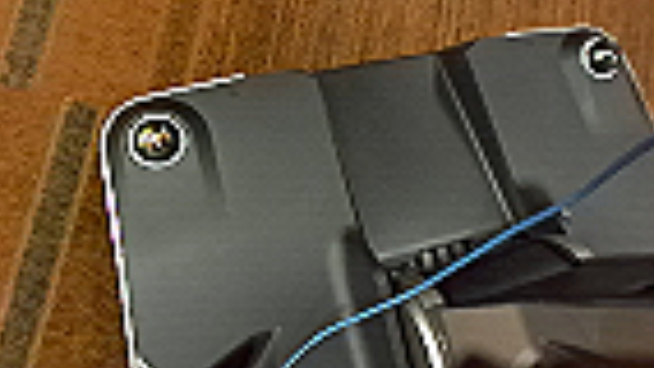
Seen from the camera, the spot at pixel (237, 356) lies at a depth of 11.3 cm.
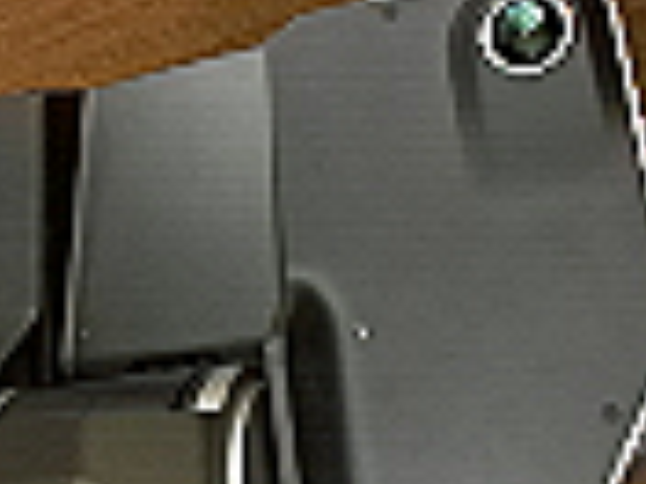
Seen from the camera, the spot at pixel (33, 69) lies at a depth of 82.6 cm.
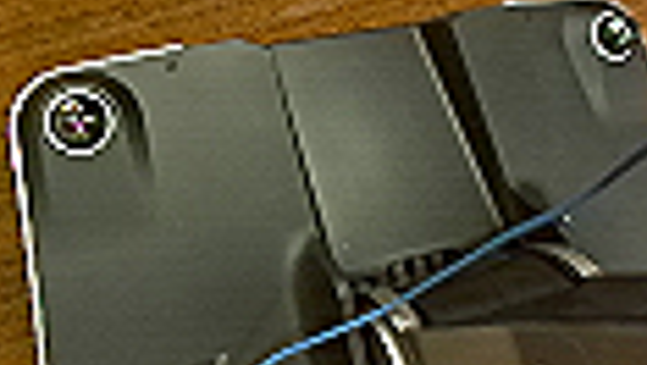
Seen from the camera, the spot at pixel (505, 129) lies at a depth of 50.5 cm.
